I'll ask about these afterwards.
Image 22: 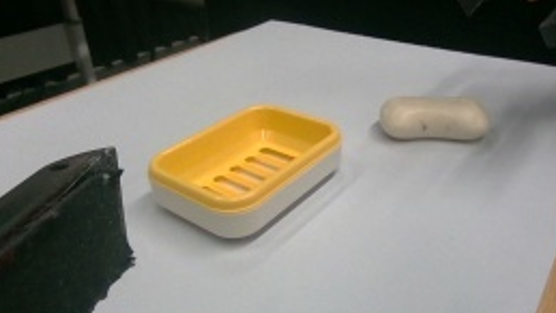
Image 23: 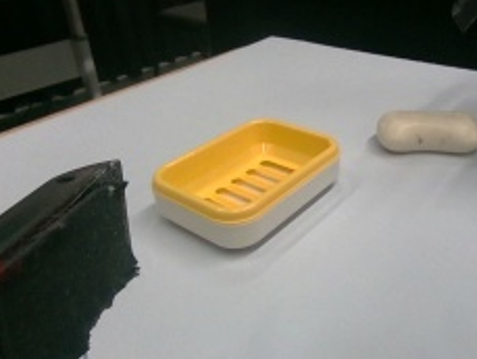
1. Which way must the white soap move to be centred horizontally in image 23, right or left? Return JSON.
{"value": "left"}
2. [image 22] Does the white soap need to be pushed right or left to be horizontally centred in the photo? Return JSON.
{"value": "left"}
